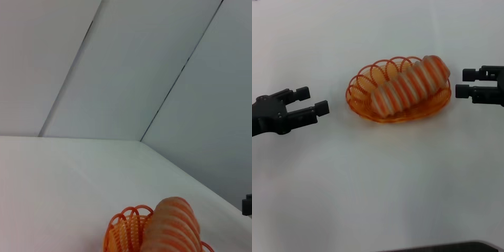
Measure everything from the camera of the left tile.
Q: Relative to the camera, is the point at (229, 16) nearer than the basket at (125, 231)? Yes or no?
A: No
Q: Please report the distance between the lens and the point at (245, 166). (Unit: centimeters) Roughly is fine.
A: I'd say 78 cm.
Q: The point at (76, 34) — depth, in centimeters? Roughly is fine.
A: Looks like 49 cm.
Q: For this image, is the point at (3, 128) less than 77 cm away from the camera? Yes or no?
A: Yes
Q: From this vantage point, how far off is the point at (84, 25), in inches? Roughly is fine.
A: Roughly 19 in.
